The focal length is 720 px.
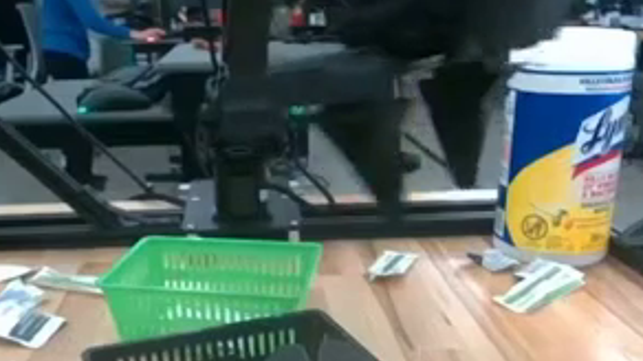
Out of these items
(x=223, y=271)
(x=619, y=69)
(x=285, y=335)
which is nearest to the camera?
(x=285, y=335)

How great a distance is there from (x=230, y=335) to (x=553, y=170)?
14.69 inches

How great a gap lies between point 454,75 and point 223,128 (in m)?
0.33

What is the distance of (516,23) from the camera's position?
0.37m

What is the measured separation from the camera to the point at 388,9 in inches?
15.38

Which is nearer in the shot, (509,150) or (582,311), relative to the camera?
(582,311)

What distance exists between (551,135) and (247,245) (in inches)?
11.63

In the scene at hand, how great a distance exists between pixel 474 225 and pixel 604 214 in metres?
0.14

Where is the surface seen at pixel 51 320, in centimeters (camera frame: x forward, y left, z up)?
(56.4, 22.4, -11.5)

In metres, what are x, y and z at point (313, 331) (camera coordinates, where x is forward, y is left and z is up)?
(0.458, 0.006, -0.098)

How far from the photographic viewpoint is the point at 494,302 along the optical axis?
613 mm

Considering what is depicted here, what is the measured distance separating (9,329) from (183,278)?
0.15 meters

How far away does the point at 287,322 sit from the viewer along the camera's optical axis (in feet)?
1.50

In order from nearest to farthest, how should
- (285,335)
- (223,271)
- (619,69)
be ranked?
(285,335) → (223,271) → (619,69)

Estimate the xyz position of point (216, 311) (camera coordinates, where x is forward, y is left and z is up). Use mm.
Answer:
(494, 74, -93)

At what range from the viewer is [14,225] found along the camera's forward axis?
2.505 ft

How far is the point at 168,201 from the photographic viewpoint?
83.5 cm

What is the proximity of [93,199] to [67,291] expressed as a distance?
0.15 metres

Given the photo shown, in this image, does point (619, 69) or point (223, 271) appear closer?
point (223, 271)

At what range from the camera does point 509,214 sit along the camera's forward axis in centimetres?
71.2

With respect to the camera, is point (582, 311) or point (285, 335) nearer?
point (285, 335)

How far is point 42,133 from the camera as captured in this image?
3.256 ft

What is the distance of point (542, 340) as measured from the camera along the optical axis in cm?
54.9
